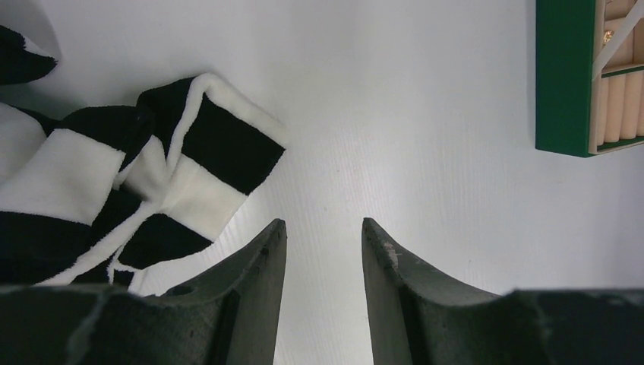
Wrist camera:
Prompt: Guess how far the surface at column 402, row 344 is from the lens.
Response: ~2.6 in.

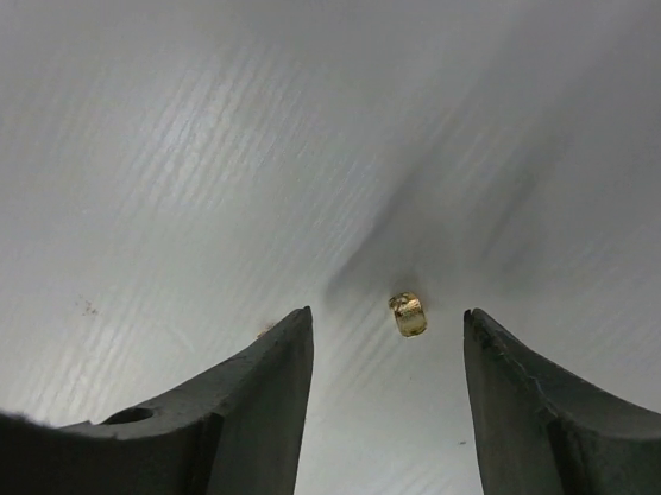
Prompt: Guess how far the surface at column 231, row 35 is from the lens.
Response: ~5.5 in.

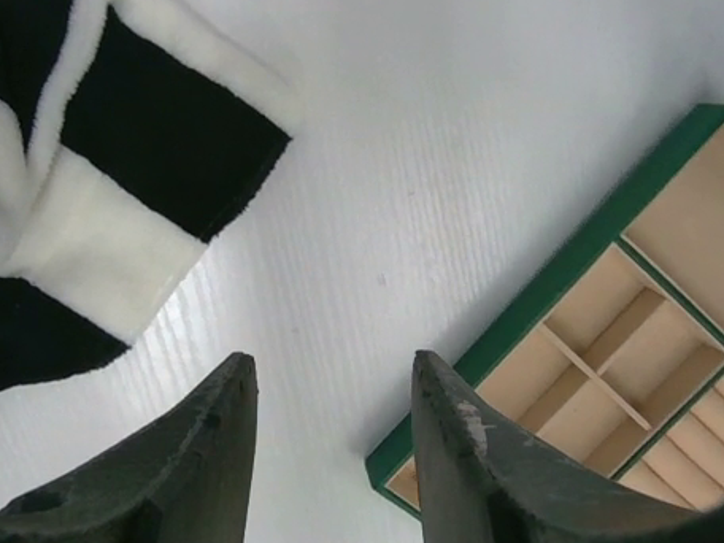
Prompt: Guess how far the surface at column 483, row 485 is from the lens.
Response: ~3.1 in.

